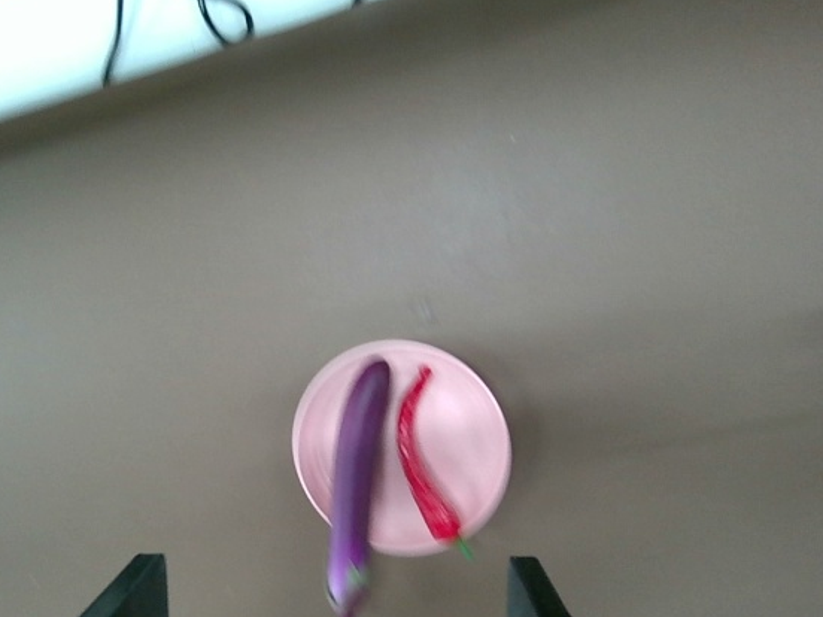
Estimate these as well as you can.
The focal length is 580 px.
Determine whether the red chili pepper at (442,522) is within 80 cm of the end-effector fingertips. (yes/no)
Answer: yes
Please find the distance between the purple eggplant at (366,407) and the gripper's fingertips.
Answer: roughly 35.0 cm
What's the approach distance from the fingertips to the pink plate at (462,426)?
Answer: roughly 36.8 cm
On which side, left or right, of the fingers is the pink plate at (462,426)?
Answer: right
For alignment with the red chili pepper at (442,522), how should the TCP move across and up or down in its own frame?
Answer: right 6.9 cm, then down 12.3 cm
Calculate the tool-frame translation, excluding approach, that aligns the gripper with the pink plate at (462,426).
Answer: right 9.0 cm, then down 4.0 cm
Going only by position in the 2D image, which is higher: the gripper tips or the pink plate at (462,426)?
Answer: the pink plate at (462,426)
